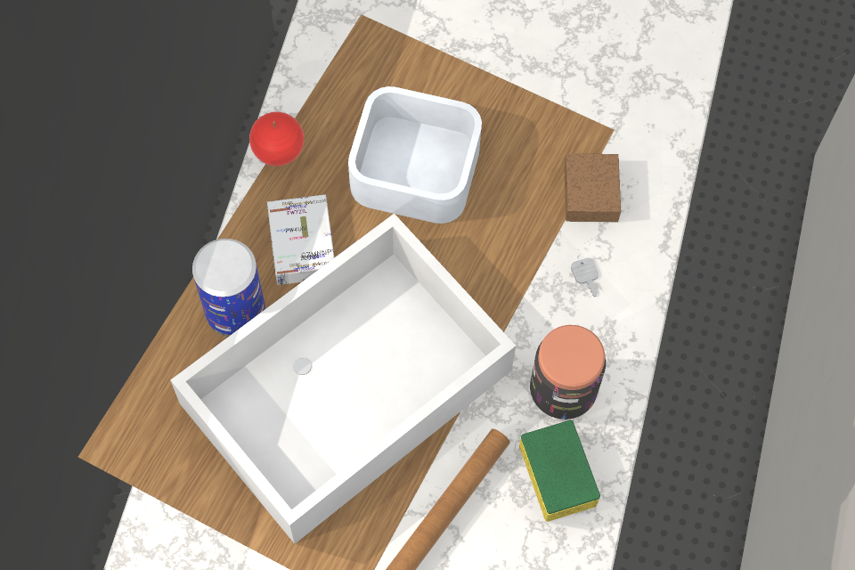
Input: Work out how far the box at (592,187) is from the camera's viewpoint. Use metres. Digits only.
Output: 1.80
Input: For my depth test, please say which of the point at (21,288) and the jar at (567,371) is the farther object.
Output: point at (21,288)
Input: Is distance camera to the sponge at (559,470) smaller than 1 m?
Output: Nope
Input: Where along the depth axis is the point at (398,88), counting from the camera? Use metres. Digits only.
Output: 1.81
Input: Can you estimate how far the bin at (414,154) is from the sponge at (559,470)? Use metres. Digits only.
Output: 0.42
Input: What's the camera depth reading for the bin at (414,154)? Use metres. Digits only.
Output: 1.84
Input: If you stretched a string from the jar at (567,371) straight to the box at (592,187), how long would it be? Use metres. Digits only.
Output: 0.26
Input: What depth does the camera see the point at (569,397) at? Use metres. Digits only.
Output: 1.65
